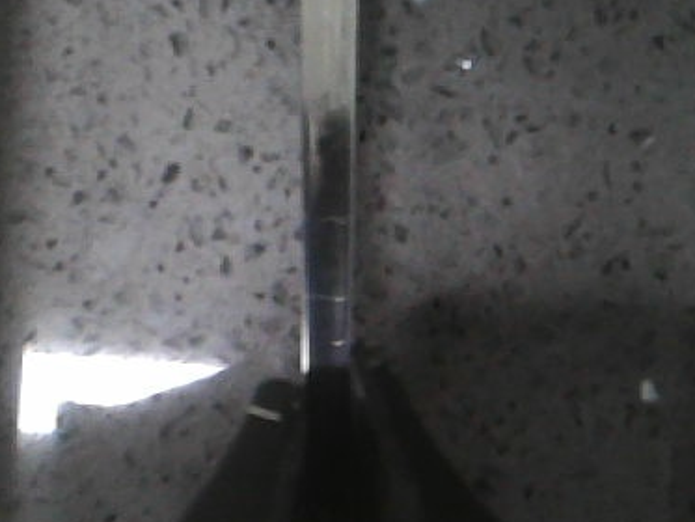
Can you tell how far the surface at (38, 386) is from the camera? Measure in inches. 5.4 in
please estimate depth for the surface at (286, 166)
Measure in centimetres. 13.3 cm
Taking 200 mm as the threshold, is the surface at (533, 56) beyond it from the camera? no
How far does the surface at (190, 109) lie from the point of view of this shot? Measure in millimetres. 133 mm
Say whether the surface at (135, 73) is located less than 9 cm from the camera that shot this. no
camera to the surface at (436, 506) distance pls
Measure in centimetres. 8.5 cm
